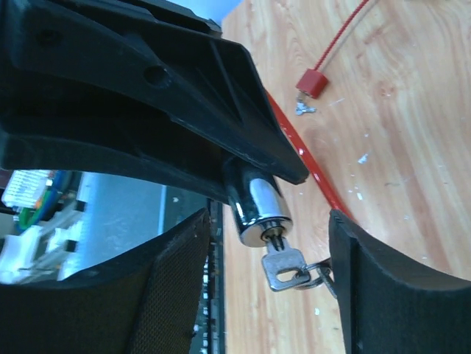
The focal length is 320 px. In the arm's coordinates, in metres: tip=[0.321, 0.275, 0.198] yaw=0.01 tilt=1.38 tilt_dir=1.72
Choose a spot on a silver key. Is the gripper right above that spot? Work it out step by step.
Silver key: at (282, 261)
Where the gripper would land: (270, 216)
Error right in the picture ~ 0.013 m
Error up in the picture ~ -0.024 m
Picture right, in the arm's axes = (cos(yaw), sin(yaw)) = (cos(0.01), sin(0.01)) = (1.000, 0.010)
Picture up, in the arm's axes = (-sin(yaw), cos(yaw)) = (-0.010, 1.000)
Move = error right * picture right + error up * picture up = 0.013 * (1.000, 0.010) + (-0.024) * (-0.010, 1.000) = (0.013, -0.024) m
New position = tip + move = (0.321, 0.275) + (0.013, -0.024) = (0.334, 0.251) m
Distance to move = sqrt(0.013**2 + (-0.024)**2) = 0.027 m
Lined up (within 0.02 m)? 0.027 >= 0.02, so no
